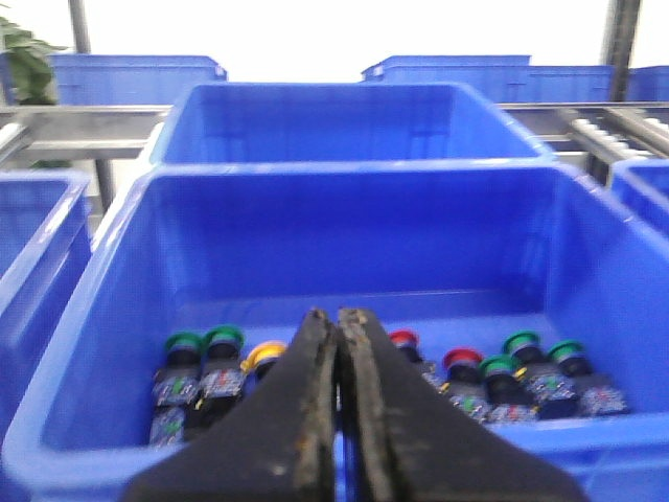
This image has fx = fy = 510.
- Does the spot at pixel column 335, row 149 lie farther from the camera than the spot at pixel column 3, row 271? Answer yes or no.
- Yes.
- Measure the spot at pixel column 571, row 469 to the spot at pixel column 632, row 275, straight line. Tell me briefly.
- Around 22.5 cm.
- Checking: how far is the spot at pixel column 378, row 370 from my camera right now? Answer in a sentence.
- The spot at pixel column 378, row 370 sits about 8.5 cm away.
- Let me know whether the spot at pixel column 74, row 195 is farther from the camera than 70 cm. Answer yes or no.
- No.
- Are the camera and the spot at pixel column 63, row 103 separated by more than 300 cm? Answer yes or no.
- No.
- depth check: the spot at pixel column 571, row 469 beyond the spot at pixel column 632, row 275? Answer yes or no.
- No.
